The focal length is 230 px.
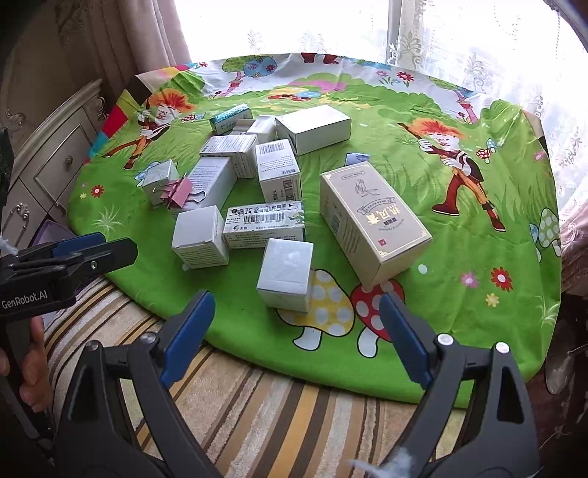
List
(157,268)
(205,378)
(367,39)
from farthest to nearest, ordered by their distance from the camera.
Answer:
(367,39) → (157,268) → (205,378)

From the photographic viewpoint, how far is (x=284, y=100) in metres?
0.419

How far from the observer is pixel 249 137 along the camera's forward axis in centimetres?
25.5

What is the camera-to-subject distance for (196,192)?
0.214 meters

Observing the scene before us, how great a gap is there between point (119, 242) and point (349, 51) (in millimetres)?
679

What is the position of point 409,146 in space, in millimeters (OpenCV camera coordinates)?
(170, -124, 298)

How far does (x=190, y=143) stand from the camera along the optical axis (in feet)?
1.132

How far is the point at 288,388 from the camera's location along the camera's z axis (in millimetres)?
126

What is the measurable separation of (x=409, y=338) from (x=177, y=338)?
88 mm

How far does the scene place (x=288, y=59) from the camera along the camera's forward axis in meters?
0.498

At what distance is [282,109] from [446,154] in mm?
302

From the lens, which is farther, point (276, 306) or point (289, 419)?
point (276, 306)

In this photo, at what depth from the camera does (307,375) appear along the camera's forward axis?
0.129 meters

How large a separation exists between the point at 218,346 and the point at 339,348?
0.301 feet

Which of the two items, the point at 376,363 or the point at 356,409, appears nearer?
the point at 356,409

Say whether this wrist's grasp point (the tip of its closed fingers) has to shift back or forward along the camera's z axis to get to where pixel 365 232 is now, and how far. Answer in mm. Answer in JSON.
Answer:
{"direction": "forward", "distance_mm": 25}

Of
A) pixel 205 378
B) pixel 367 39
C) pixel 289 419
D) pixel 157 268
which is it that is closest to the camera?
pixel 289 419

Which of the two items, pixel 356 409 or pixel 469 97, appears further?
pixel 469 97

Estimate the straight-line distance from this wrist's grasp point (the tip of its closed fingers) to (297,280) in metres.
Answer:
0.015

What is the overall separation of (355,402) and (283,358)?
0.060 metres

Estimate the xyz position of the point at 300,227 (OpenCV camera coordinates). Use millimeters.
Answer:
(2, -1, 192)

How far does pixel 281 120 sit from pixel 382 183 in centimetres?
17.9

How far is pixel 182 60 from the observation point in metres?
0.479

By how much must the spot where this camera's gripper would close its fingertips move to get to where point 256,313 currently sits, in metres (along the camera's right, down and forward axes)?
(-0.035, 0.034, 0.046)

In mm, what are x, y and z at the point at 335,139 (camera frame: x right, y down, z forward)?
(52, -123, 294)

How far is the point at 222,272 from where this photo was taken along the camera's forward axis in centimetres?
19.9

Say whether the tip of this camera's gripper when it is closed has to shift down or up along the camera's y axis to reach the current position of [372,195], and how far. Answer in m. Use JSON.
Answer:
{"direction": "up", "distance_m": 0.063}
